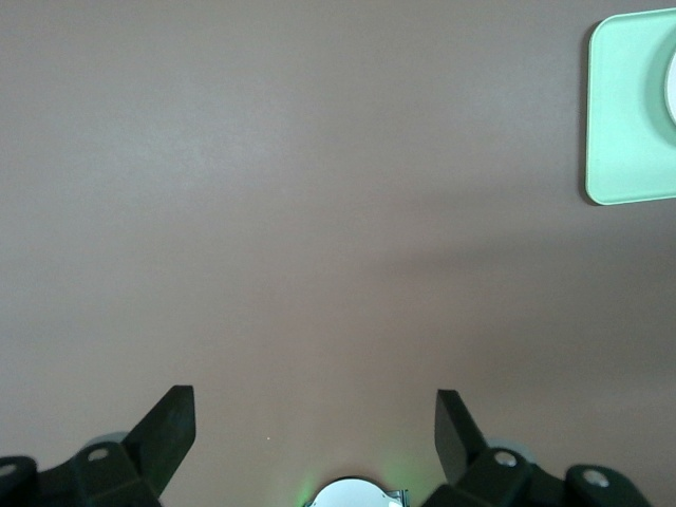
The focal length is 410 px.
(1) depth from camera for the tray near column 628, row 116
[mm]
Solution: 609 millimetres
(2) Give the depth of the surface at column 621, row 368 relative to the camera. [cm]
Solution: 69.6 centimetres
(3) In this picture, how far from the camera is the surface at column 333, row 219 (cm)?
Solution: 63.4 centimetres
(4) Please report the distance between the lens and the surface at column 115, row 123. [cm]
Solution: 59.8 centimetres
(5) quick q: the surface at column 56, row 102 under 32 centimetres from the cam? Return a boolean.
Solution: False
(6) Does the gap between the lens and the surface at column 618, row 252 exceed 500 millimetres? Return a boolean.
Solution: True
